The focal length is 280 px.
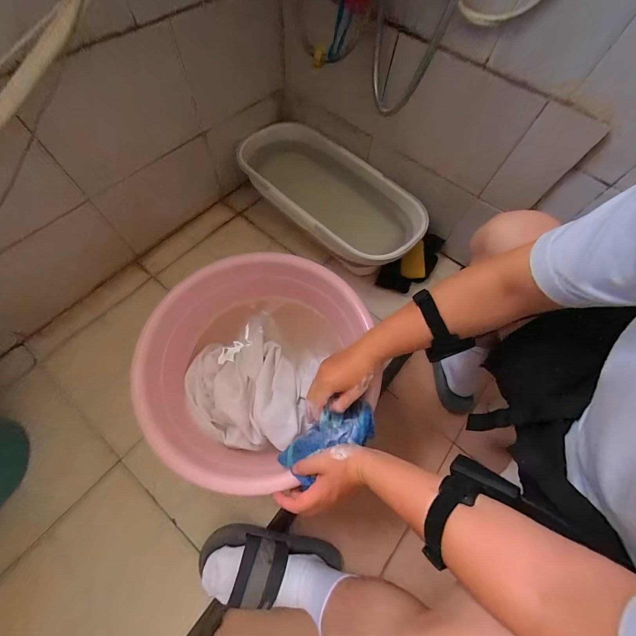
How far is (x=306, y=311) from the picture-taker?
64.4 centimetres

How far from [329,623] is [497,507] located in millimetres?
266

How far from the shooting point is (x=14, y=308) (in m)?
0.572

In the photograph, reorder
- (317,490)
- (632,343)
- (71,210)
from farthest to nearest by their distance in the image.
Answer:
(71,210) → (317,490) → (632,343)

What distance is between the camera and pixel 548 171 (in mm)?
614

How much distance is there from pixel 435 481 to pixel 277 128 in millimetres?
903

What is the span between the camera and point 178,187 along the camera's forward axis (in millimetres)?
778

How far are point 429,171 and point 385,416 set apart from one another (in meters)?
0.607

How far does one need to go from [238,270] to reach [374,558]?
645 mm

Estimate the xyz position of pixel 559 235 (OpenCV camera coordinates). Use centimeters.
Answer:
(24.4, -8.3, 28.1)

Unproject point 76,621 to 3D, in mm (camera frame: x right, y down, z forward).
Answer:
(-374, 470, 431)

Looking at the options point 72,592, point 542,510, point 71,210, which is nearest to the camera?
point 542,510

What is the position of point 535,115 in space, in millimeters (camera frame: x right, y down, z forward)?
(385, -358, 492)

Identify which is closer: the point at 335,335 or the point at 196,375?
the point at 196,375

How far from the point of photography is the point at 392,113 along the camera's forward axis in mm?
566

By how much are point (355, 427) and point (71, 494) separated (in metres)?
0.530

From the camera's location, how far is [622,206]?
233 millimetres

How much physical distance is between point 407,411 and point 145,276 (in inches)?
30.11

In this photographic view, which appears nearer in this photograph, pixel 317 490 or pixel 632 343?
pixel 632 343

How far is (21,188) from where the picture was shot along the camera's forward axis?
1.673 ft

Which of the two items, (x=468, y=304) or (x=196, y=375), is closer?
(x=468, y=304)

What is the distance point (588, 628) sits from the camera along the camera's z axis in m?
0.189

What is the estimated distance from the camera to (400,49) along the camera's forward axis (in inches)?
19.90
